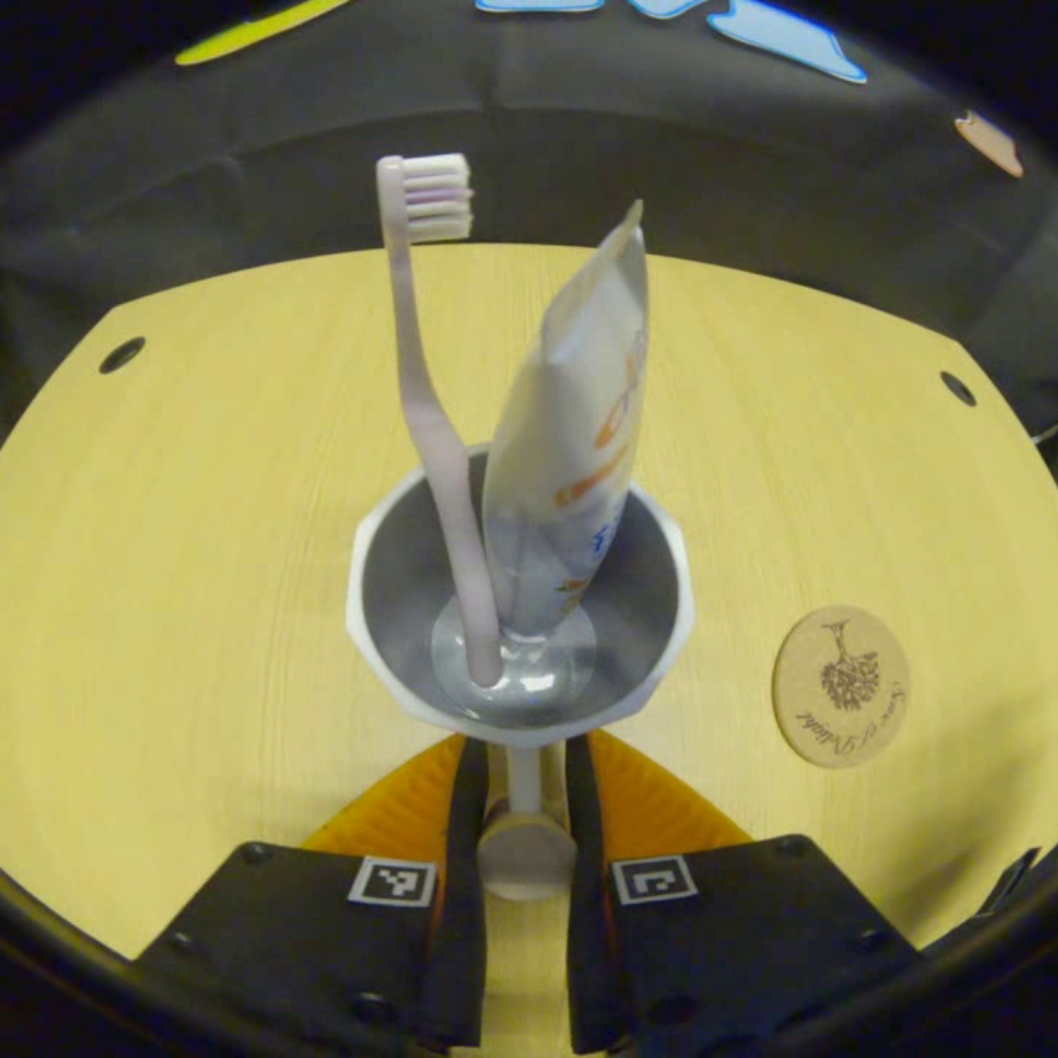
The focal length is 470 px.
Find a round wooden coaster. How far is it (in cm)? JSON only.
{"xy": [842, 670], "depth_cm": 19.7}
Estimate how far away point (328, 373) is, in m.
0.282
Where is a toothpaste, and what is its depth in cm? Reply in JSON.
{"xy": [562, 453], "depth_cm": 7.2}
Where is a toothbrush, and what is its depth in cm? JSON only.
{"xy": [425, 193], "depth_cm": 6.6}
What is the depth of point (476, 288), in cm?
33.8
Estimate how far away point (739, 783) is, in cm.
17.1
